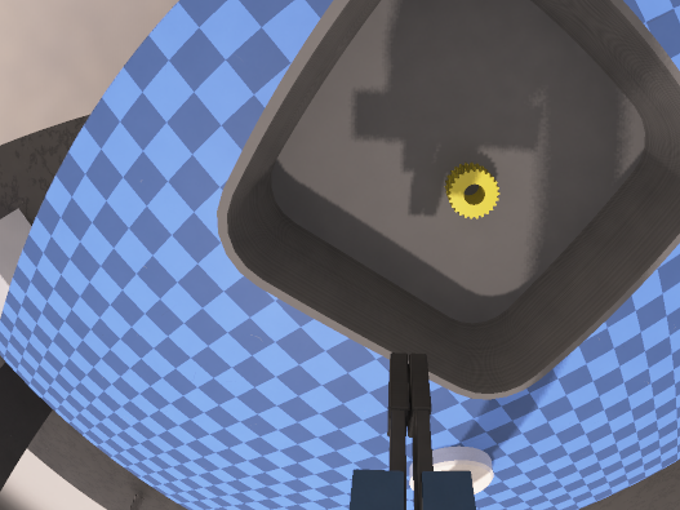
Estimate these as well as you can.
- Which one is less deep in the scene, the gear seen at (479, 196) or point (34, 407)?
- The gear seen at (479, 196)
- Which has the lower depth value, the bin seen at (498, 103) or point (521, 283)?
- The bin seen at (498, 103)
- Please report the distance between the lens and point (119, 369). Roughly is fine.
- 0.34m
